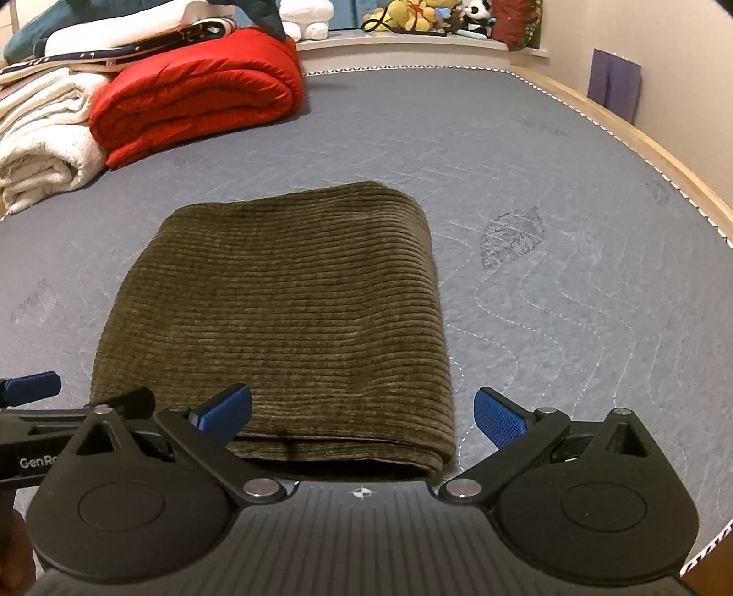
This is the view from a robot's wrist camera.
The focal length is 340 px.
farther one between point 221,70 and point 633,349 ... Point 221,70.
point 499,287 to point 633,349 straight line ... 6.3 inches.
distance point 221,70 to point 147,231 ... 17.2 inches.
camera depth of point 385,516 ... 2.0 inches.
